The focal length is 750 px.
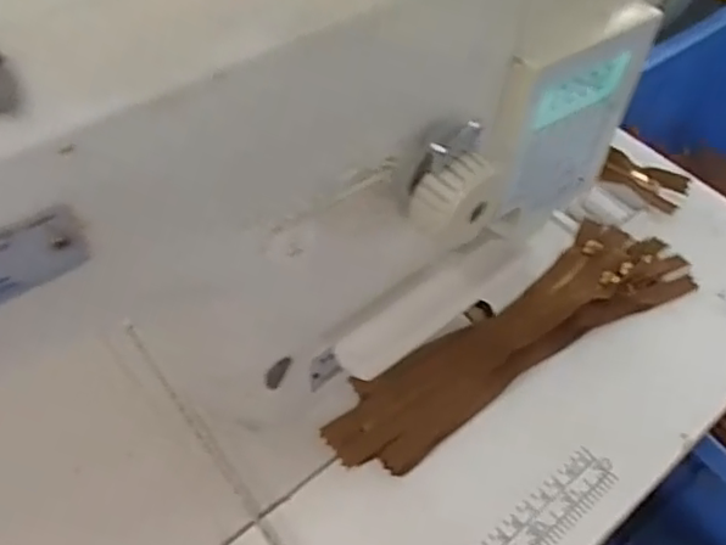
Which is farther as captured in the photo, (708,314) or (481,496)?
(708,314)

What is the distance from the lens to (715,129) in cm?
86.2

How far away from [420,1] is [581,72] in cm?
10.3

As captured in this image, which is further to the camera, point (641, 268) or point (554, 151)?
point (641, 268)

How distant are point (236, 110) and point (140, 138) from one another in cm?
3.1

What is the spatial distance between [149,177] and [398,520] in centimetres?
21.0

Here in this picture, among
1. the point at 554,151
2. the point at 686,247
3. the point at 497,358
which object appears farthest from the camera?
the point at 686,247

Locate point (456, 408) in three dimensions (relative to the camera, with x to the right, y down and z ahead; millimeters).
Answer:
(48, 70, 383)

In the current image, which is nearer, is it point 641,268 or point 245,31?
point 245,31

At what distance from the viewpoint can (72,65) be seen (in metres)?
0.200

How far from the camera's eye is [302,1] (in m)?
0.232

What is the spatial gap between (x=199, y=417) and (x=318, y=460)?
2.46 inches

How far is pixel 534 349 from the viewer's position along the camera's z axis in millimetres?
400

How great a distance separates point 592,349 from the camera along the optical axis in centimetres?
40.9

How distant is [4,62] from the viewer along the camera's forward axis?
0.196m

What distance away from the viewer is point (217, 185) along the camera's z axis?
244 millimetres

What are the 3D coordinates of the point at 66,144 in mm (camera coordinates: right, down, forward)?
(-78, -34, 196)

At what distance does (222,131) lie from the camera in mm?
231

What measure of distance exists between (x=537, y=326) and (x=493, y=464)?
0.081 meters

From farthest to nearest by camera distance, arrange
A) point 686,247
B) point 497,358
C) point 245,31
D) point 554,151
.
point 686,247 → point 497,358 → point 554,151 → point 245,31

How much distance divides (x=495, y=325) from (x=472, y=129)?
6.13 inches

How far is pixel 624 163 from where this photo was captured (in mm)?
499

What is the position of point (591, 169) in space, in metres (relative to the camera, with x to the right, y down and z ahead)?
(0.120, -0.054, 0.391)
